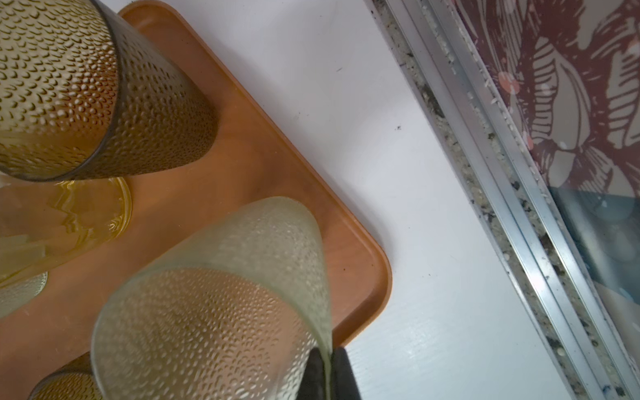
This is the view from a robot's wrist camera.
[INFO] pixel (x=439, y=249) observed depth: 19.2cm.
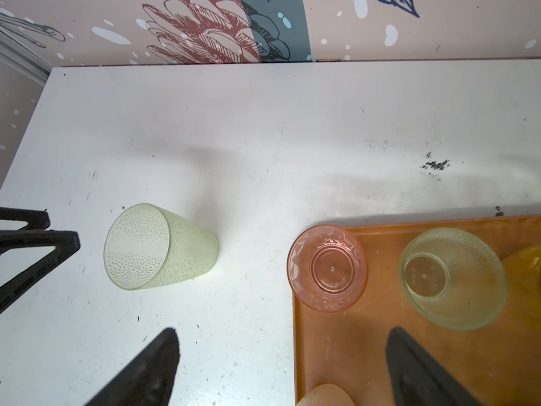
[INFO] pixel (x=12, y=94) observed depth: 57.4cm.
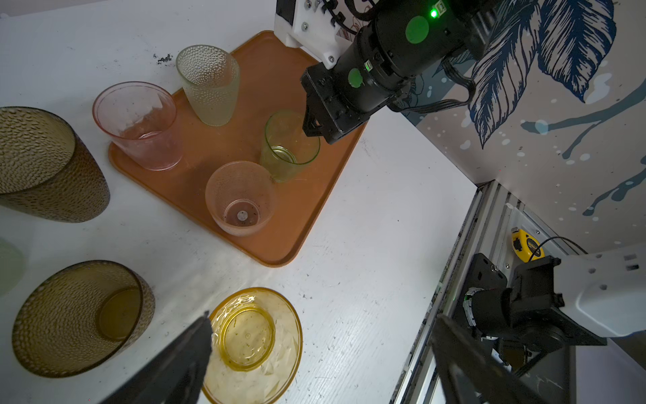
[INFO] pixel (x=588, y=36) observed depth: 33.0cm.
